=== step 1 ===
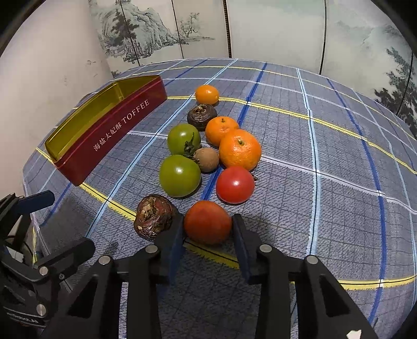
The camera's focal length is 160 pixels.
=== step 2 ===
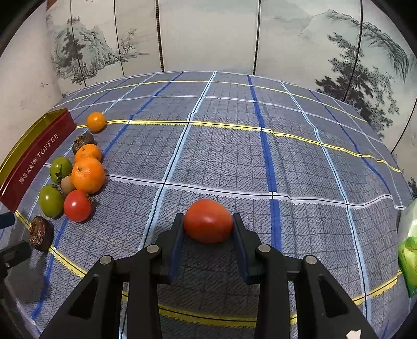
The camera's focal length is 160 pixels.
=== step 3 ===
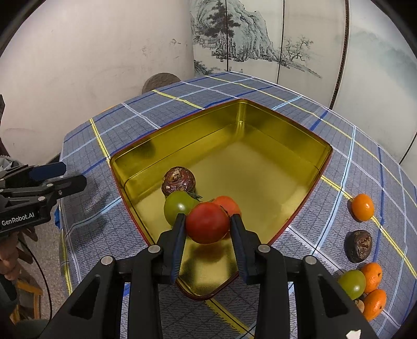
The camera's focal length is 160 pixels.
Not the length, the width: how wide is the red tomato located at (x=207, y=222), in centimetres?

3.0

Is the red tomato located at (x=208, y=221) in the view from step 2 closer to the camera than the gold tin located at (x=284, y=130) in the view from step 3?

Yep.

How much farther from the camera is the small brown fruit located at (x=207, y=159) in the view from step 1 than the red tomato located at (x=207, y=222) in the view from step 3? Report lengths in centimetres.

4.1

